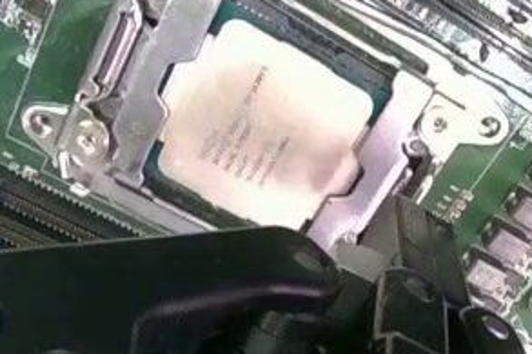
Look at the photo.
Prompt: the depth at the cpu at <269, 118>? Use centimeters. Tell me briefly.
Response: Seen from the camera, the cpu at <269, 118> lies at a depth of 16.9 centimeters.

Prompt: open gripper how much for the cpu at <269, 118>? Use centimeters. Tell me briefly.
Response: For the cpu at <269, 118>, the width is 4.8 centimeters.

